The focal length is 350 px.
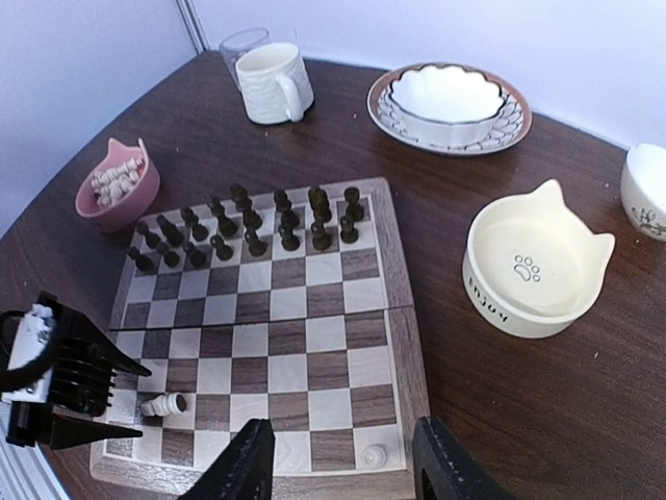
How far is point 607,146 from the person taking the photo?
0.376m

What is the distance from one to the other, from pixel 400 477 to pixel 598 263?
0.235m

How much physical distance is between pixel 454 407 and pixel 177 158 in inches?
18.36

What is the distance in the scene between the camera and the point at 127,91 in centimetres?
63.9

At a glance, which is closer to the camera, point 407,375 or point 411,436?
point 411,436

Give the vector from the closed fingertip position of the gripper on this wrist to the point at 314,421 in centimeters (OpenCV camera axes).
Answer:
(-1.8, 6.8, 13.7)

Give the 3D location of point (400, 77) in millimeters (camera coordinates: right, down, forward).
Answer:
(79, -216, 411)

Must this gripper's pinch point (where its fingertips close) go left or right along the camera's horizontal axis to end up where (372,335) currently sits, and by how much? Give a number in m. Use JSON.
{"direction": "right", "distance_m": 0.024}

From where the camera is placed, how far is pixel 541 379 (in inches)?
9.45

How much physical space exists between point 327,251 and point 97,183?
1.179 ft

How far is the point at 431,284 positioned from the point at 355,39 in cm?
45.0

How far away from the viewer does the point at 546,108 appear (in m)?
0.432

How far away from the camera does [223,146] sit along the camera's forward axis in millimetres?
464

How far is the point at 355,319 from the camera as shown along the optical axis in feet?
0.883

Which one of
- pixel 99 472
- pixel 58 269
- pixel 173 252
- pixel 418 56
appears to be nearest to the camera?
pixel 99 472

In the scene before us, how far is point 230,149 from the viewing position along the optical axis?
0.456 m

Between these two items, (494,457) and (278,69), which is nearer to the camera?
(494,457)

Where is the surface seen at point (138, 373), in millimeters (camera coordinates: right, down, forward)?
(-151, 96, 227)

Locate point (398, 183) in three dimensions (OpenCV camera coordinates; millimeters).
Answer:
(65, -69, 377)

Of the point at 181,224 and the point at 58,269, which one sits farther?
the point at 58,269

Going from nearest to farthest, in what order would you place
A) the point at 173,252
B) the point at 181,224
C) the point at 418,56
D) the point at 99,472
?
the point at 99,472 → the point at 173,252 → the point at 181,224 → the point at 418,56

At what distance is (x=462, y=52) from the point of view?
1.466 feet

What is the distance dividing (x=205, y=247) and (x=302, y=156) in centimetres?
16.9

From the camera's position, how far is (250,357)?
0.262 meters

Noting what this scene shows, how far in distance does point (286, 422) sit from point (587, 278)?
27.9 centimetres

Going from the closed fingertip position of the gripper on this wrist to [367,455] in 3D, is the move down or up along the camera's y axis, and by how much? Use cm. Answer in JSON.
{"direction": "down", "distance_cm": 8.7}

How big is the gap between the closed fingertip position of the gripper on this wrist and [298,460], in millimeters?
157
